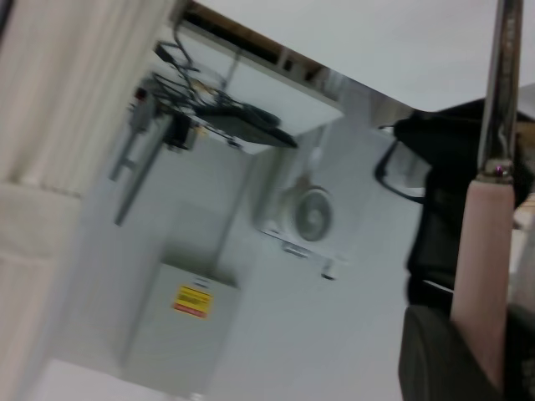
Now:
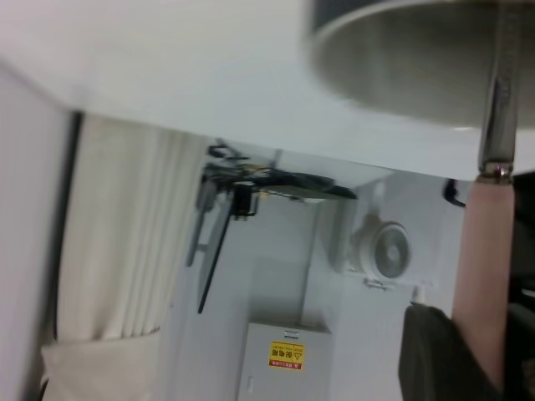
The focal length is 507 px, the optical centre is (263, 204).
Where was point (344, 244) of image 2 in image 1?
[271, 203]
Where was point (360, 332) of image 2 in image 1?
[268, 292]
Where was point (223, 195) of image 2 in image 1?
[159, 120]
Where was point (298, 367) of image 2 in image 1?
[202, 315]
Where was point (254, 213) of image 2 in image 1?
[189, 148]
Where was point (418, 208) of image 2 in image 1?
[347, 181]
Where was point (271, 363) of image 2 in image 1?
[175, 307]
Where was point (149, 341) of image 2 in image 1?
[67, 203]
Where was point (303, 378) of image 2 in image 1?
[204, 327]
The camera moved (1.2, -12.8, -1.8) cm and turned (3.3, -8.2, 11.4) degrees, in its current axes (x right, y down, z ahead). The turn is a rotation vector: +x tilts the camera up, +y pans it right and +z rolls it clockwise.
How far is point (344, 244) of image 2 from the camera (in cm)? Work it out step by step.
In image 1: (271, 203)
Lens distortion: small
With the camera's turn undone = (271, 203) rotated by (-3.3, 8.2, -11.4) degrees = (346, 223)
Parallax in y = 223 - 244 = -21 px
Pixels from centre = 223 - 204 = 19 px
Depth = (focal length × move down - pixels from centre × move ahead) / parallax = (507 × (-12.8) - 19 × (-1.8)) / (-21) = (-6489.6 - (-34.2)) / (-21) = -6455.4 / (-21) = 307.4 cm
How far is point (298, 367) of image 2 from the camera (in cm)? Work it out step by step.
In image 1: (202, 315)
Lens distortion: small
With the camera's turn undone = (202, 315) rotated by (-3.3, 8.2, -11.4) degrees = (300, 348)
Parallax in y = 348 - 367 = -19 px
Pixels from centre = 348 - 204 = 144 px
Depth = (focal length × move down - pixels from centre × move ahead) / parallax = (507 × (-12.8) - 144 × (-1.8)) / (-19) = (-6489.6 - (-259.2)) / (-19) = -6230.4 / (-19) = 327.9 cm
